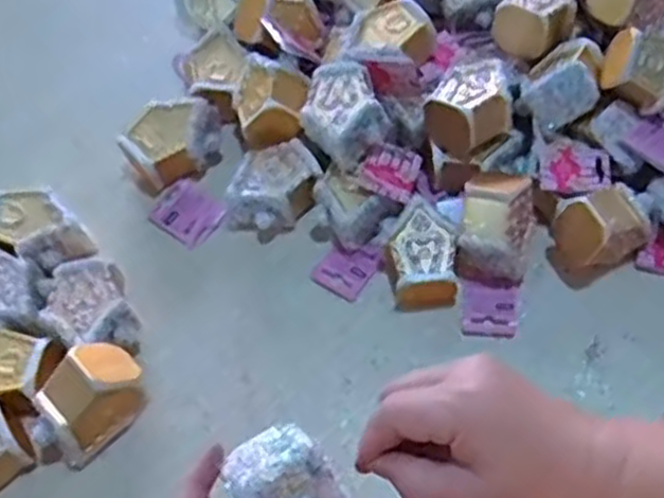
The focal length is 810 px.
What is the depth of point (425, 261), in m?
0.667
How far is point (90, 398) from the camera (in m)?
0.591
